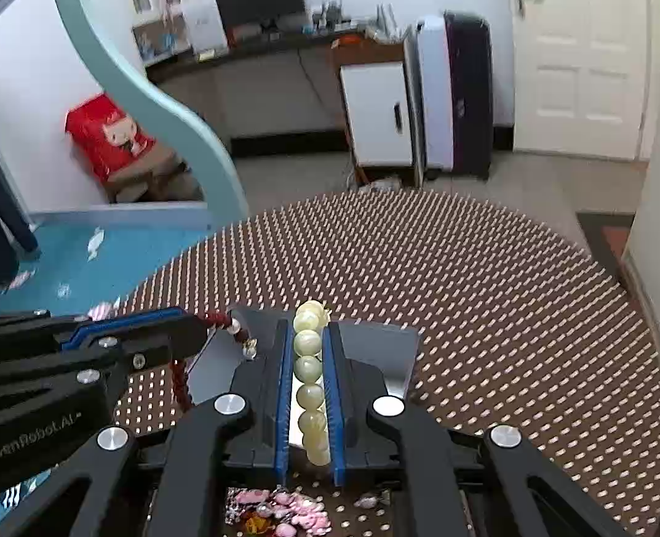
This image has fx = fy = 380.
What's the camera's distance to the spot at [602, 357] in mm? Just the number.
252
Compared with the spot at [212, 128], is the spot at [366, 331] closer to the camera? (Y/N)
Y
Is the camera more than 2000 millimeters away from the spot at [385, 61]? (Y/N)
N
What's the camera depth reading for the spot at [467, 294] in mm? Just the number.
339
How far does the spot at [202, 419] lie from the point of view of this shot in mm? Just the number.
73
